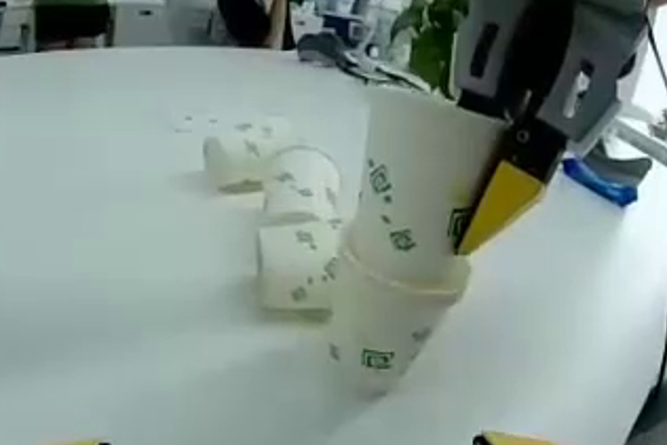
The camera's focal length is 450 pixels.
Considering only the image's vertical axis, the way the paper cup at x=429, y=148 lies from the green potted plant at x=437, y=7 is down.
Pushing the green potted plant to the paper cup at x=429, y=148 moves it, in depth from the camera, closer
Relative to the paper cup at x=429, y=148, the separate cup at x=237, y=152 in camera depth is farther.
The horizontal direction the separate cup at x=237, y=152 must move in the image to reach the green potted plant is right.
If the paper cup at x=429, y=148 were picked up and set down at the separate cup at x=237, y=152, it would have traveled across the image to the left.
